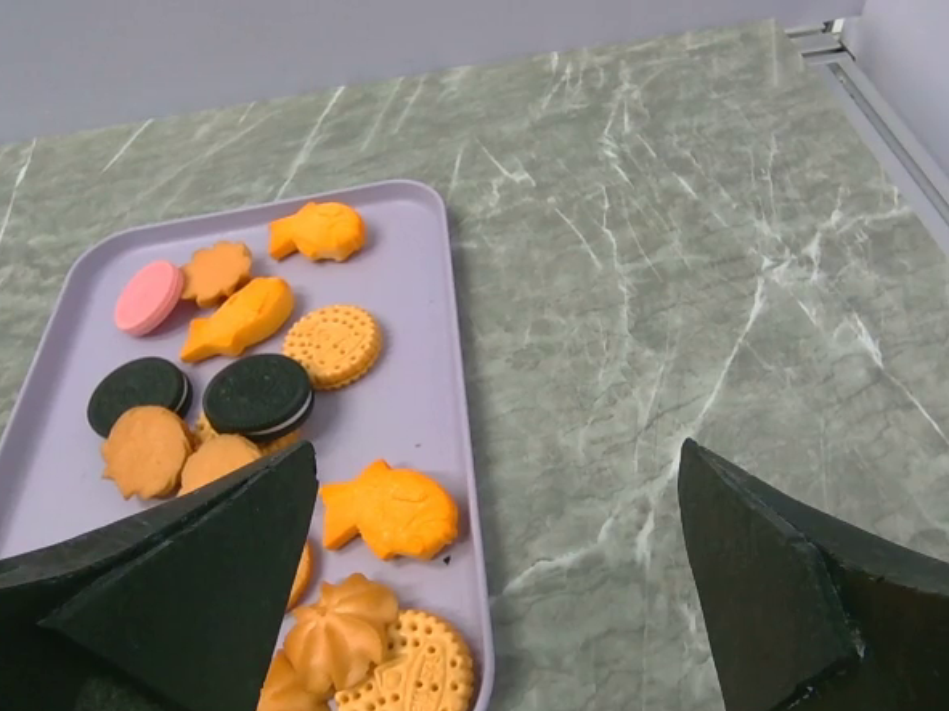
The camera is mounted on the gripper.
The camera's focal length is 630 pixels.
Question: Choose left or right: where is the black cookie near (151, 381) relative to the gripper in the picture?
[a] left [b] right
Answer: a

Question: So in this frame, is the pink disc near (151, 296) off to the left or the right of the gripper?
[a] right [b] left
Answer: b

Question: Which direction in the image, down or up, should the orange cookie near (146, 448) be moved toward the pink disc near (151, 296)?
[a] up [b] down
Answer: a

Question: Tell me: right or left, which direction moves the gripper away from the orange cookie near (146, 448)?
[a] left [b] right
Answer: b

